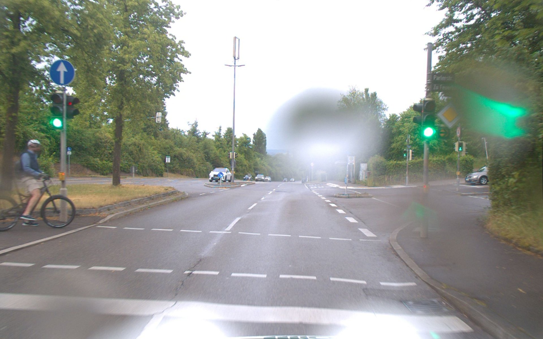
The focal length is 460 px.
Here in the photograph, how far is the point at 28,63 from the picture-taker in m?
13.0

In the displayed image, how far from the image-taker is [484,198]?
13.1 m

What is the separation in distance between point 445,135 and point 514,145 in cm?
3912

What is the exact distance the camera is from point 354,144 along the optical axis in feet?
186

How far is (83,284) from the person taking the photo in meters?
6.18

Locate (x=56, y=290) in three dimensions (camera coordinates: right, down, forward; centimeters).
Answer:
(-280, 151, 582)

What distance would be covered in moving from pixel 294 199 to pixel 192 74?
880 centimetres

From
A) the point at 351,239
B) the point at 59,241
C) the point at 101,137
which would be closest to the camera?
the point at 59,241

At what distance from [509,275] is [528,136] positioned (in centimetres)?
444

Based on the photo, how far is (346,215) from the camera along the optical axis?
16.8m

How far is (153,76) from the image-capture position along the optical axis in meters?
19.9

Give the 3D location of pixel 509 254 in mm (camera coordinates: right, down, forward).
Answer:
(4254, 1530, 8324)

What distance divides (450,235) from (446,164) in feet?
101

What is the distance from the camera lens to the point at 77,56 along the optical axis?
46.2ft

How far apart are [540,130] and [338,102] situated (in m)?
55.5

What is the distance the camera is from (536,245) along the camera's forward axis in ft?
27.1

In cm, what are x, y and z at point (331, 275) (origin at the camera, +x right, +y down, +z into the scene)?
(86, 159, 699)

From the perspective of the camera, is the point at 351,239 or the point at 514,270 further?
the point at 351,239

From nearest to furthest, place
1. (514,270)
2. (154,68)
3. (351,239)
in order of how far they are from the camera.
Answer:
(514,270) → (351,239) → (154,68)

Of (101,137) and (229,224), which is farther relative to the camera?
(101,137)

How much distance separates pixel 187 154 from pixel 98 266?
69.4 meters

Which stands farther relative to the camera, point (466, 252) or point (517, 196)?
point (517, 196)

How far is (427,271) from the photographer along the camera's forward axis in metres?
7.28
